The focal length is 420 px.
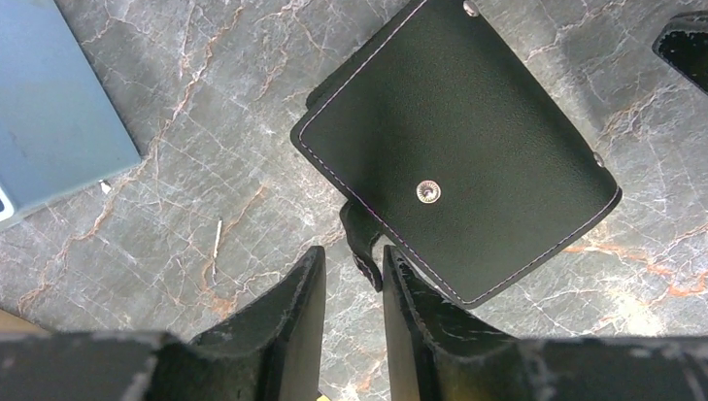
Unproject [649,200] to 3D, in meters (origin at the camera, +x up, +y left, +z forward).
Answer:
(0.000, -0.118, 0.166)

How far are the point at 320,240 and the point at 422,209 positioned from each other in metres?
0.052

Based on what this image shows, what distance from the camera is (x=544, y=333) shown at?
0.189 m

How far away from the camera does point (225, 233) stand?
19.4cm

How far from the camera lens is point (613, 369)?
0.032m

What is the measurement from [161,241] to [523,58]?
0.577 feet

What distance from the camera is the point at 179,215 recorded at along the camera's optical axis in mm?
194

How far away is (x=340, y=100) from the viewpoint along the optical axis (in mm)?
151

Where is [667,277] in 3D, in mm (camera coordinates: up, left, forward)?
(-32, -132, 174)

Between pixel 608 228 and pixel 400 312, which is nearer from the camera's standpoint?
pixel 400 312

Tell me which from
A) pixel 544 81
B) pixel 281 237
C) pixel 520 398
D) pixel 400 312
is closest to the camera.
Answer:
pixel 520 398

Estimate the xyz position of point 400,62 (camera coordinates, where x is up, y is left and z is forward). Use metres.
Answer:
(0.047, -0.016, 0.143)

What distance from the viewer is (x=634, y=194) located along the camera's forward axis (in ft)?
0.543

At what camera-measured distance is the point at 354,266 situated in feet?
0.626

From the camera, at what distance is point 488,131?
14.9 cm

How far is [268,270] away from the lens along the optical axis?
0.197m

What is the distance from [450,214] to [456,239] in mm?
11

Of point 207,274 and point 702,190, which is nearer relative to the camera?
point 702,190

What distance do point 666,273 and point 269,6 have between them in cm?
19.5

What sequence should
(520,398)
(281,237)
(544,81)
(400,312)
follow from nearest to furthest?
(520,398) → (400,312) → (544,81) → (281,237)

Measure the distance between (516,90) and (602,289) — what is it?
3.89 inches

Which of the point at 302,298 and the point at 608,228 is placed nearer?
the point at 302,298

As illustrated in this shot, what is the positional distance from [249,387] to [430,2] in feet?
0.427
